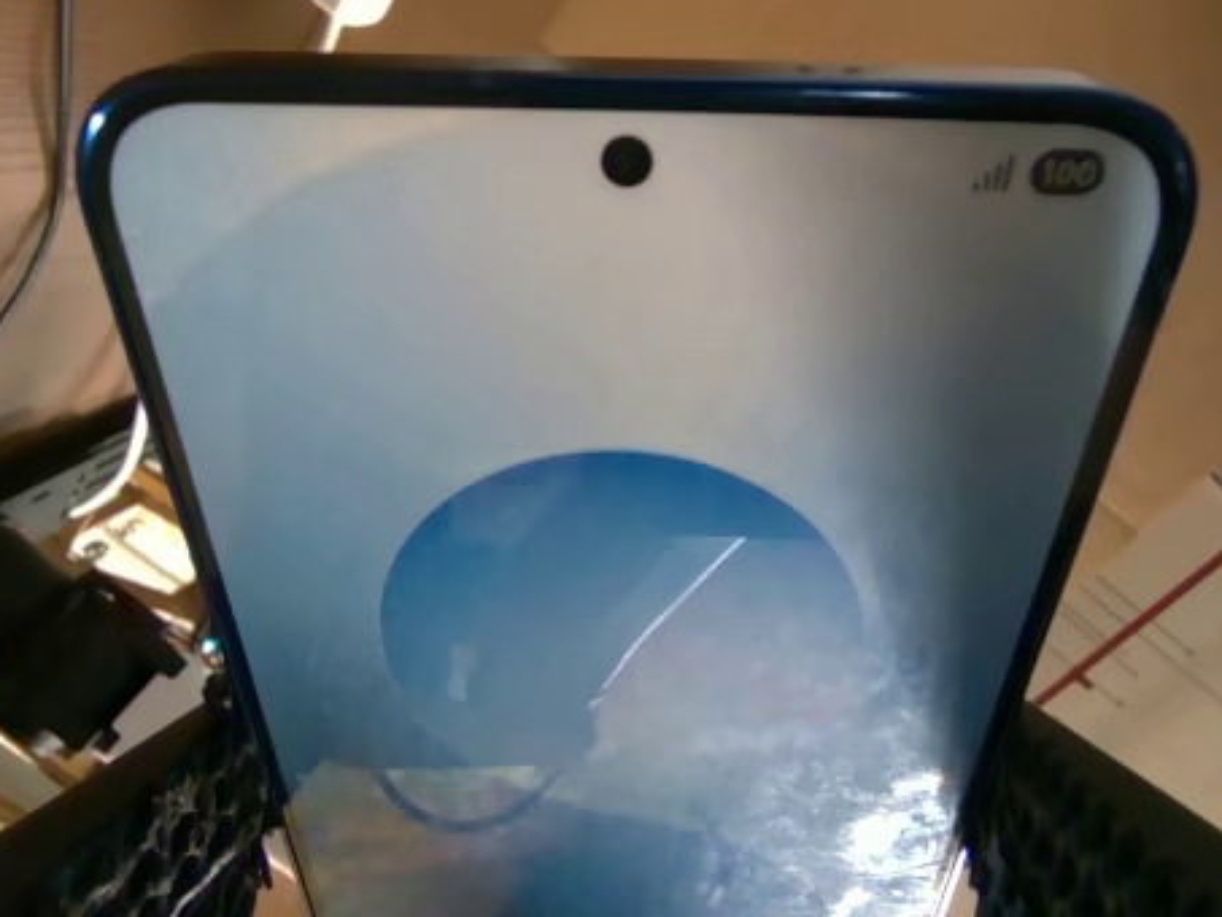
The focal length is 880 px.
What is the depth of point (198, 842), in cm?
7.9
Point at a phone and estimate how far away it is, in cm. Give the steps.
Position in the image: (640, 349)
Edge pixels: (173, 485), (1096, 485)
Apparent size = 1096 − 173 = 923 px
True size ≈ 7.9 cm
Depth = focal length × true size ÷ apparent size = 880 × 7.9 ÷ 923 = 7.5 cm
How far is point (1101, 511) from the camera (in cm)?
87.4
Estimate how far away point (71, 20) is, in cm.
34.5
